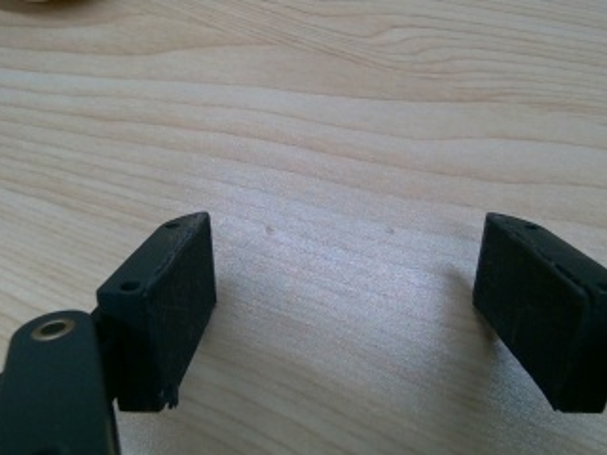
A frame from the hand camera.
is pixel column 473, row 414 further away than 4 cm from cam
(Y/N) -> Y
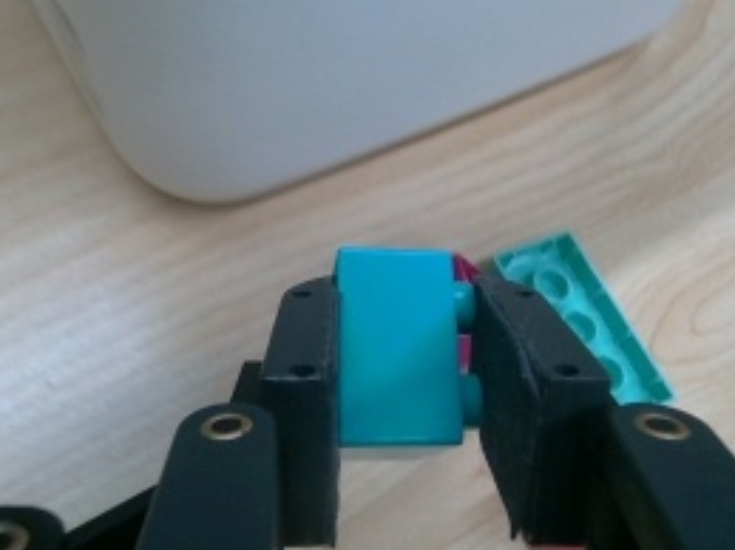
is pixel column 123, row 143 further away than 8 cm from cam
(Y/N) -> Y
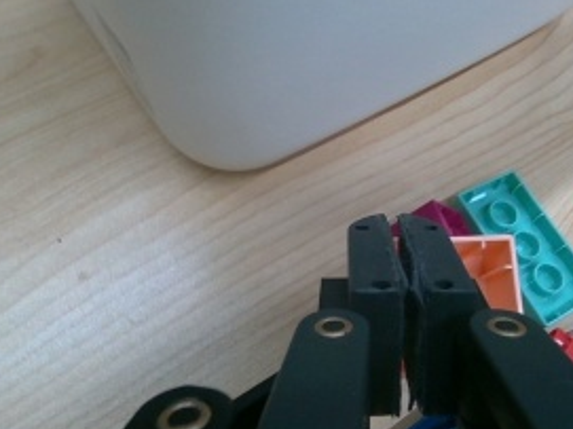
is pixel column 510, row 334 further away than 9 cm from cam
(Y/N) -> N
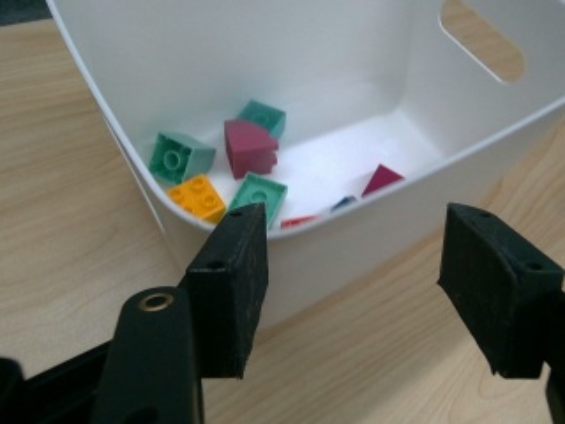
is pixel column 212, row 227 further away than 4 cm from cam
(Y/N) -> Y
